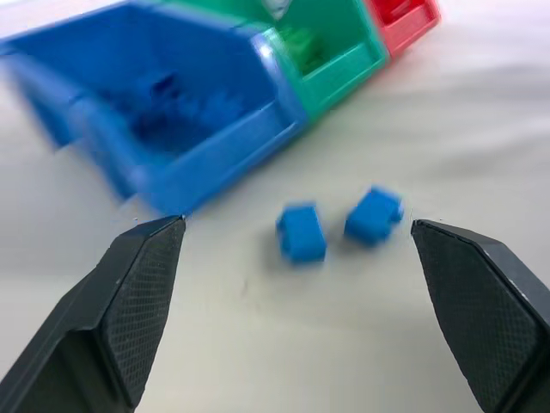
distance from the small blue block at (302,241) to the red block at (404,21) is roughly 25.2 centimetres
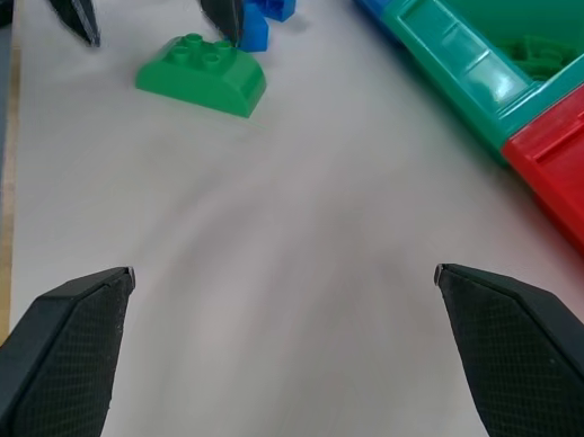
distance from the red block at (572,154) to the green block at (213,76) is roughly 15.7 centimetres
